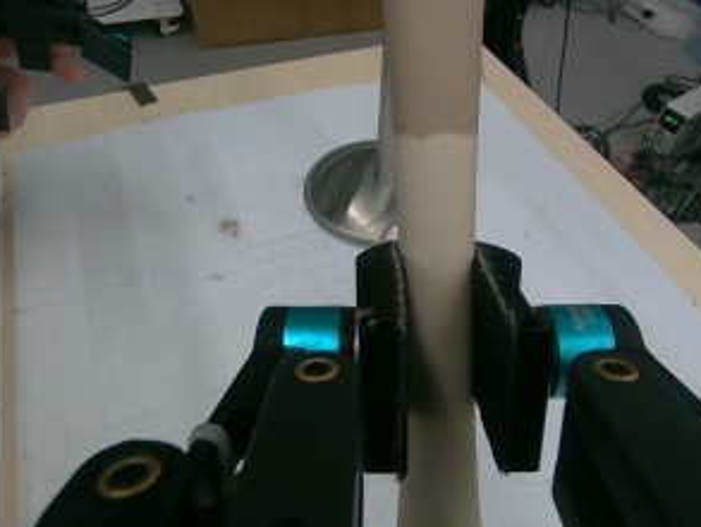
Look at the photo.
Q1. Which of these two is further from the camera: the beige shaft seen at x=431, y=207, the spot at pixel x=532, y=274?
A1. The spot at pixel x=532, y=274, by depth.

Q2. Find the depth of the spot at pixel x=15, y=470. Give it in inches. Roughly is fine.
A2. About 13 inches.

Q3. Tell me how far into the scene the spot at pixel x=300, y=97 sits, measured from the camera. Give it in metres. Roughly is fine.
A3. About 0.59 metres.

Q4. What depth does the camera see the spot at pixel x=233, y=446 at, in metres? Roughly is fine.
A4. Roughly 0.07 metres.

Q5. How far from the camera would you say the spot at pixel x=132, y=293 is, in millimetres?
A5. I'd say 413 millimetres.

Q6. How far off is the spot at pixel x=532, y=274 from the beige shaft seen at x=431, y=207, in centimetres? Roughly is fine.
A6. That's roughly 38 centimetres.

